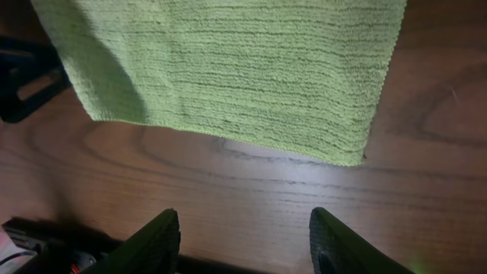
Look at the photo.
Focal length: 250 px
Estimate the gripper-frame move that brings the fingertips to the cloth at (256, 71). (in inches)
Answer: Right 0.4 inches / up 1.6 inches / forward 4.1 inches
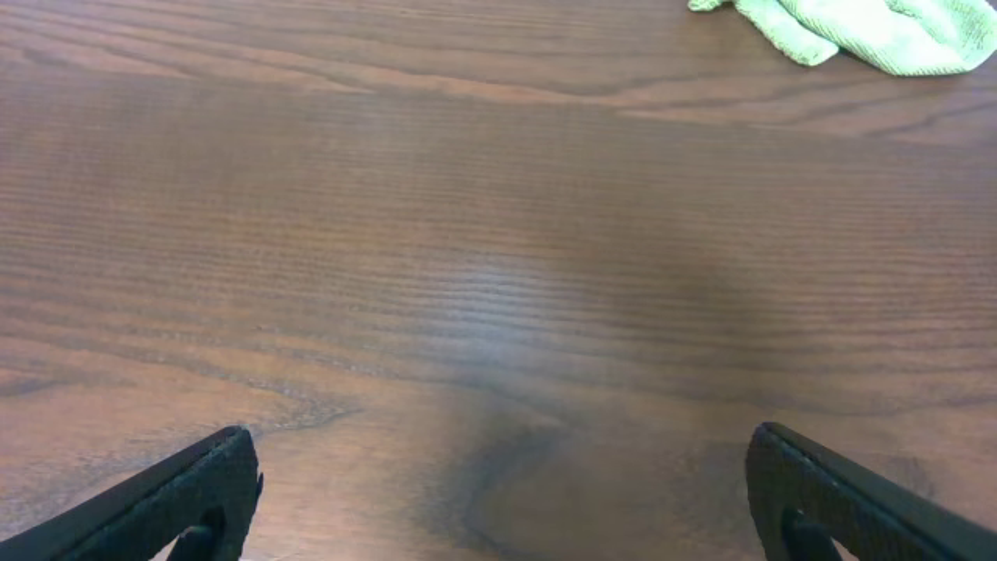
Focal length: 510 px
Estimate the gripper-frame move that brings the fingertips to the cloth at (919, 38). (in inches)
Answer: Right 10.1 inches / up 3.1 inches / forward 10.5 inches
